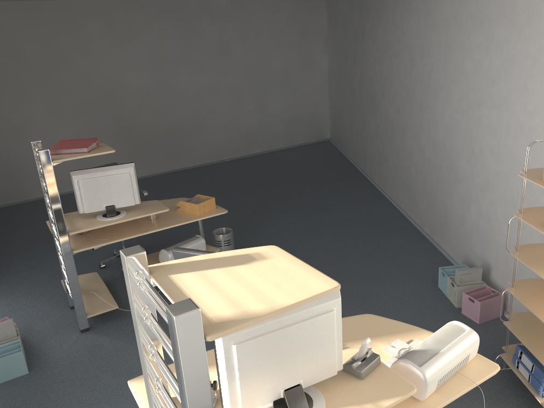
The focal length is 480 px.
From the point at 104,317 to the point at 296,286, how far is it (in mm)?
3223

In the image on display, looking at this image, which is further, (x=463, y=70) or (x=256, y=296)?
(x=463, y=70)

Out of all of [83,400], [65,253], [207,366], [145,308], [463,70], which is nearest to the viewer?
[207,366]

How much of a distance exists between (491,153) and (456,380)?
7.56 ft

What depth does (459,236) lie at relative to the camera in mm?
4611

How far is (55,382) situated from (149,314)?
2316 mm

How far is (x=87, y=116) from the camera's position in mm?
7944

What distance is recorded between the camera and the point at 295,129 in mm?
10172

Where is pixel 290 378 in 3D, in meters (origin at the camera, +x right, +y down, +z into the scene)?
(0.07, 0.65, 1.80)

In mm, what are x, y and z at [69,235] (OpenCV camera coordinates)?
(-1616, 249, 3838)

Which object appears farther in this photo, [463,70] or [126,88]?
[126,88]

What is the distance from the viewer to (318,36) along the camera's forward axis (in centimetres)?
991

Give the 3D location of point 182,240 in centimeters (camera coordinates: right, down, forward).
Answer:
(-108, 44, 580)

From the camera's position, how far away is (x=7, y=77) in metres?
7.22

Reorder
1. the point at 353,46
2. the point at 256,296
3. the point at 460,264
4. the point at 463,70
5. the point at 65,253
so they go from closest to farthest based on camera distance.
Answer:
the point at 256,296
the point at 65,253
the point at 463,70
the point at 460,264
the point at 353,46

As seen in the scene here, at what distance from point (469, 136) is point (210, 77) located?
577 cm

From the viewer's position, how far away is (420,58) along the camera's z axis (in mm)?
5163

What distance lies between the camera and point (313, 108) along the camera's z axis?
10.3 m

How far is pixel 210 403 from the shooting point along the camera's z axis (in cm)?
137

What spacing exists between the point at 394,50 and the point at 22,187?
6.00m

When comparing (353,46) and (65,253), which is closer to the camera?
(65,253)

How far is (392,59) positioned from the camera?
6.06 meters

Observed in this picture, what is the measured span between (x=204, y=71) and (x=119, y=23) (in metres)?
1.68
